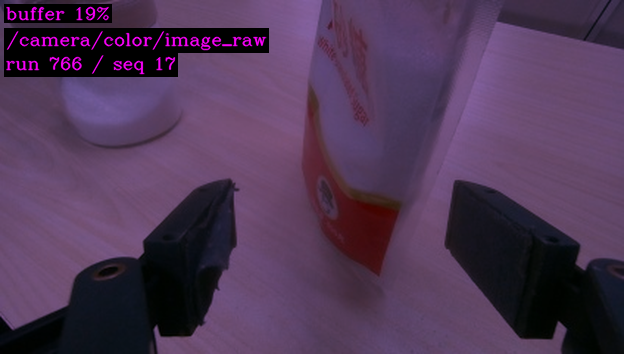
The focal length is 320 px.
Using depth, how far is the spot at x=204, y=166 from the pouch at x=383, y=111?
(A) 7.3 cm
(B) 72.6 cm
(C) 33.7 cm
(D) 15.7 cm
D
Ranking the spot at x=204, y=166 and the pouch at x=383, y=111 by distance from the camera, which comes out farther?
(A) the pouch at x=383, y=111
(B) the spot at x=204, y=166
B
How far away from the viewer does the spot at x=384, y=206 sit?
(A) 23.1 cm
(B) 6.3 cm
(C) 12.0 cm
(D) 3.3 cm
C
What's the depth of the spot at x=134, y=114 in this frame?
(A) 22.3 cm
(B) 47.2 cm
A
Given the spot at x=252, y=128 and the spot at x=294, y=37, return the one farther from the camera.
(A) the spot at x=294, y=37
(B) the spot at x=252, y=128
A
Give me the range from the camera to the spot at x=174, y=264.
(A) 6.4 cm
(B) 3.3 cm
A
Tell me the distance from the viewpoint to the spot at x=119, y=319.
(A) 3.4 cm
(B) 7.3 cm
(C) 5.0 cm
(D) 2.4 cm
C
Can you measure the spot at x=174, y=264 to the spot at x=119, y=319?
1.5 cm
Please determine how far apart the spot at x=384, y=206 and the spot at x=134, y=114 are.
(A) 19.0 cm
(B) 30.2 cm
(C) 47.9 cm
A
